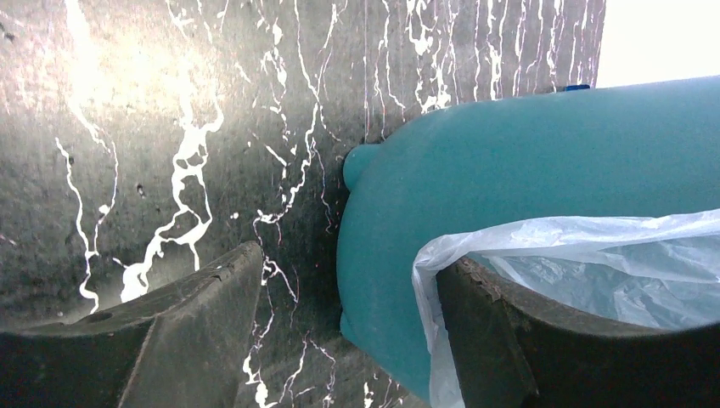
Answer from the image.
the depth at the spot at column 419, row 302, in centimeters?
14.9
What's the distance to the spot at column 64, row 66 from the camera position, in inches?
5.5
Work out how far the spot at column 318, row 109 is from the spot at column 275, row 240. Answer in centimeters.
8.4
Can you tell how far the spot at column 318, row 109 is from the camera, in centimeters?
22.7
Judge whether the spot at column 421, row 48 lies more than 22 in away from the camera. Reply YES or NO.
NO.
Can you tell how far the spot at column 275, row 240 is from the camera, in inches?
8.7
